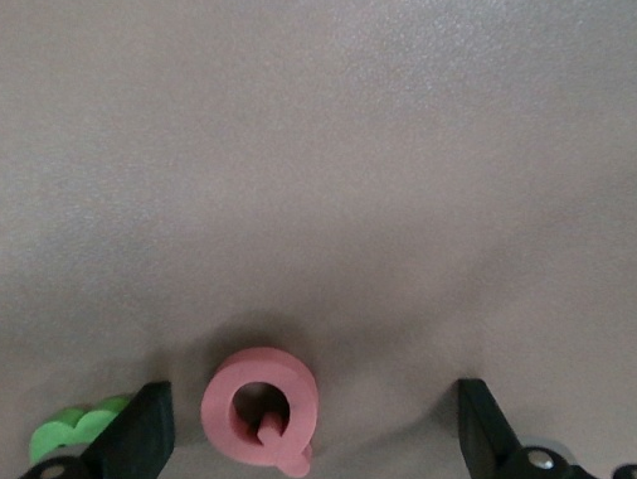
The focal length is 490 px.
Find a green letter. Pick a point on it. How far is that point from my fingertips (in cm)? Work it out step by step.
Where the fingertips would meet: pixel (315, 390), depth ≈ 16.4 cm
Green letter: pixel (69, 432), depth ≈ 13.7 cm
Forward = object depth - fingertip depth = 13.7 - 16.4 = -2.7 cm
Right of the fingertips ≈ -6.8 cm
Down from the fingertips ≈ 0.3 cm
Distance = √(forward² + right² + down²) = √((-2.7)² + (-6.8)² + 0.3²) = 7.3 cm
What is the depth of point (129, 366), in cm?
14.3
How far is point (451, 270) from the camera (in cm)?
14.0
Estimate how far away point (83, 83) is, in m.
0.13
